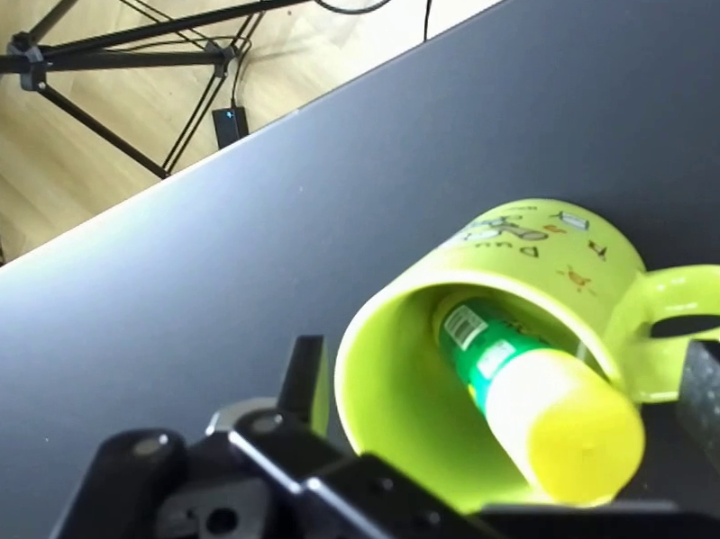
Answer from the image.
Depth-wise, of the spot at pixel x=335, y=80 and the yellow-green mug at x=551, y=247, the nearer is the yellow-green mug at x=551, y=247.
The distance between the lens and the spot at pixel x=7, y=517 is 51.0 cm.
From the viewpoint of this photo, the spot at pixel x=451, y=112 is 25.7 cm away.
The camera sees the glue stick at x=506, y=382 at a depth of 17.0 cm.
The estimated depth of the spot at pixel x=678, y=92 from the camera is 22.0 cm.
